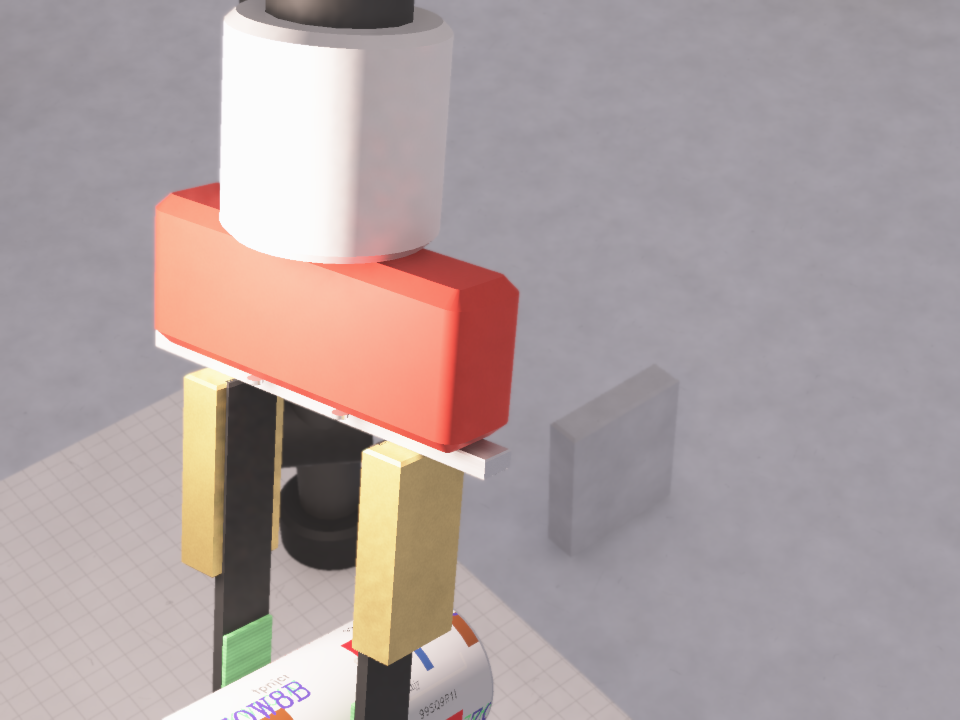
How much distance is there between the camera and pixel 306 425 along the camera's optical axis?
1.046m

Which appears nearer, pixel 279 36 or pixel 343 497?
pixel 279 36

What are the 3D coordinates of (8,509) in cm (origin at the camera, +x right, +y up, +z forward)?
(-30.8, -9.8, 115.8)

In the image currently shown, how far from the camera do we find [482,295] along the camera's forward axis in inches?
18.47

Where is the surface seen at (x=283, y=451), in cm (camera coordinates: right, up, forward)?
(-11.6, -5.4, 105.0)

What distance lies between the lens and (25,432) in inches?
97.12

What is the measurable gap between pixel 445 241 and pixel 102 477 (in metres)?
1.639

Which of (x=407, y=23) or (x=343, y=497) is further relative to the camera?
(x=343, y=497)

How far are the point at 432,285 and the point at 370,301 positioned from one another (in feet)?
0.067

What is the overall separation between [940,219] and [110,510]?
194.7 cm

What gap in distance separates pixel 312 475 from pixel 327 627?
0.093 meters

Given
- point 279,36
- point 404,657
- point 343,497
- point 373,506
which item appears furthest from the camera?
point 343,497

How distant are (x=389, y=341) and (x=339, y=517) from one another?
633 mm

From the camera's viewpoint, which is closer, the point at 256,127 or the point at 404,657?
the point at 256,127

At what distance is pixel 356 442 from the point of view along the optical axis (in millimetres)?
1051

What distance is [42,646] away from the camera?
1071 millimetres

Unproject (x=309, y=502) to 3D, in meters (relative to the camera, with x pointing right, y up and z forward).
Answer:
(-0.105, -0.088, 1.096)

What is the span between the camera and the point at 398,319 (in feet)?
1.557

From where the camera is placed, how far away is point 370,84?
1.503 ft

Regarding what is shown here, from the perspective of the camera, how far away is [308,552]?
1.102m

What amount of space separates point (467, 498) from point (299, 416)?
1328 mm

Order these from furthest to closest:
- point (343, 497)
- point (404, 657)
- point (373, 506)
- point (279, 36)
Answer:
point (343, 497) > point (404, 657) > point (373, 506) > point (279, 36)

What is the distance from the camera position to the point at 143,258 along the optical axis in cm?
276.1
